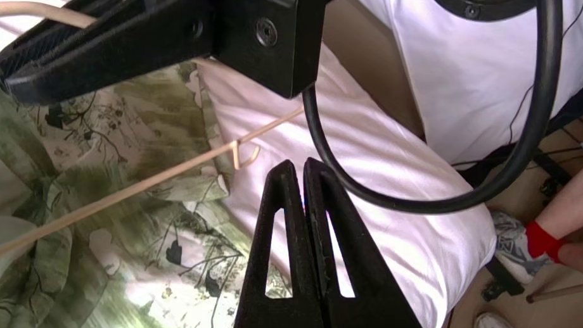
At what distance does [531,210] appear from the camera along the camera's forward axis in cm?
135.0

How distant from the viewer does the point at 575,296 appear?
131.9cm

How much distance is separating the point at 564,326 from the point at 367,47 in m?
1.013

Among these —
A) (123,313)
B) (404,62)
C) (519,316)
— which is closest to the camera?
(123,313)

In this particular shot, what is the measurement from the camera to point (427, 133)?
1.048 meters

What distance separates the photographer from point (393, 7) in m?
0.971

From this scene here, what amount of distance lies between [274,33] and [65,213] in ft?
0.892

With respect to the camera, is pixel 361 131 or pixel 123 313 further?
pixel 361 131

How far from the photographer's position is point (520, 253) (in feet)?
3.963

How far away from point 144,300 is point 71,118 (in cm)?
18.7

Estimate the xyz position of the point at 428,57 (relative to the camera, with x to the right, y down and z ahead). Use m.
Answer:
(0.304, -0.237, 0.973)

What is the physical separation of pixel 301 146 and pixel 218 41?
1.028 feet

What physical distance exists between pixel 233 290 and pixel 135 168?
14.3 cm

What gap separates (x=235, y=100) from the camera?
1.554ft

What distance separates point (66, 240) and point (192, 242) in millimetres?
107

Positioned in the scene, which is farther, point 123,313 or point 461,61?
point 461,61

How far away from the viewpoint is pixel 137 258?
0.346m

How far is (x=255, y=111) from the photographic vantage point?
1.562ft

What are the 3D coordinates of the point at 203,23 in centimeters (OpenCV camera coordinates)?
(-3.2, -5.1, 15.3)

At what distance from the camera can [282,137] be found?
472 millimetres

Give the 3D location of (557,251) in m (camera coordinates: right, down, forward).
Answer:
(0.745, 0.249, 1.198)

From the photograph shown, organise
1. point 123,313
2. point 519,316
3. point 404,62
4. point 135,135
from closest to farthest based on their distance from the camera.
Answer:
point 123,313 < point 135,135 < point 404,62 < point 519,316

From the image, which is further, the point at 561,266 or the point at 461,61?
the point at 561,266
